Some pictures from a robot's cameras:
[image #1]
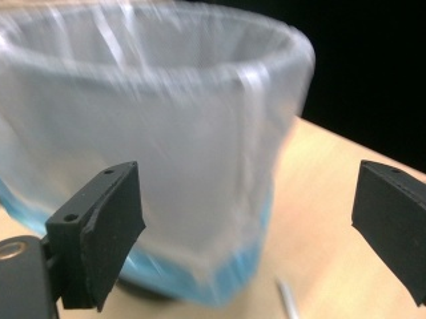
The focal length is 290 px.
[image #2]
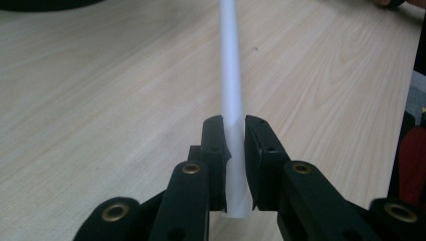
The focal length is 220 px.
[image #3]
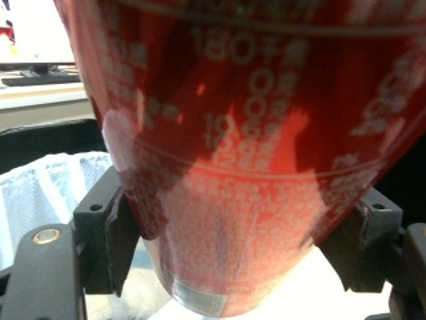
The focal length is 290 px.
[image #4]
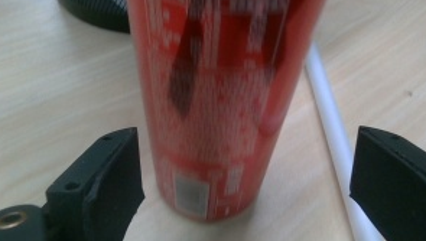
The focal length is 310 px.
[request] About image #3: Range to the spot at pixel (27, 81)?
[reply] Approximately 143.9 cm
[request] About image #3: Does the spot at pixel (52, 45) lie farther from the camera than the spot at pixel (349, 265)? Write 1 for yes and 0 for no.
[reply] 1
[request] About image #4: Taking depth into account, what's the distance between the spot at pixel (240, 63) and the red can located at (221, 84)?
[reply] Approximately 0.9 cm
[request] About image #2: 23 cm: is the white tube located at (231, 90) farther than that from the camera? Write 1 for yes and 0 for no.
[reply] 0
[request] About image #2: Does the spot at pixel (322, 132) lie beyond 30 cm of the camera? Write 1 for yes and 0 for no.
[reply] 0
